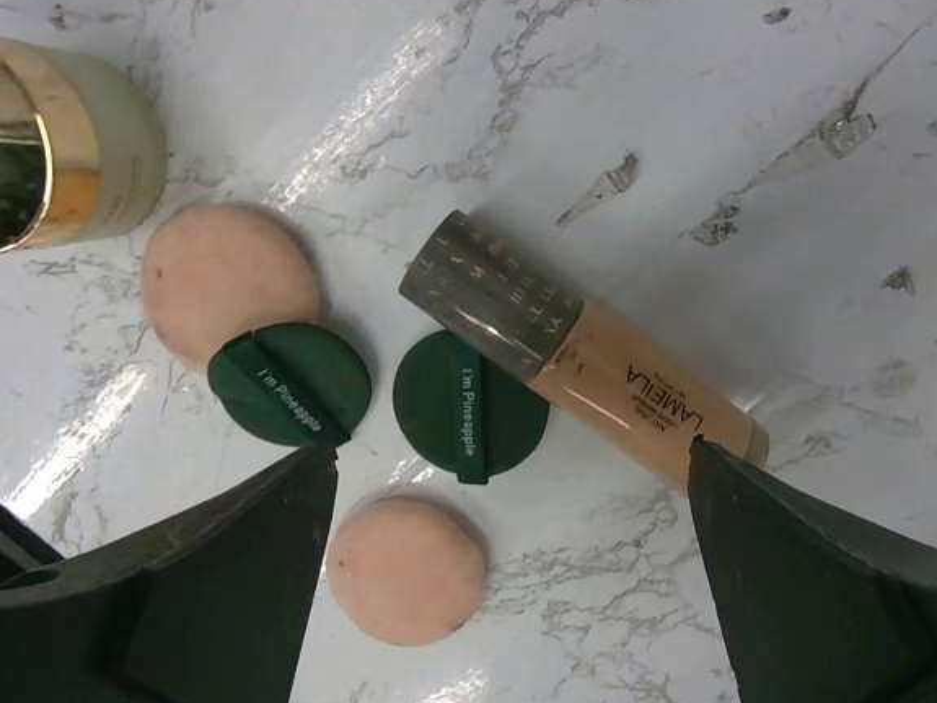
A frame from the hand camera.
**Is the dark green compact located at (465,413) rightward of where the gripper currently is?**
no

**does the gripper need to shift left to line up with the gold-lidded jar located at (82,136)**
yes

**How far ahead, along the approach direction, is the gold-lidded jar located at (82,136) from the gripper fingers, in centimetres?**
7.4

**From this vantage point, how far off is the dark green compact located at (465,413), in centimetres?**
20.6

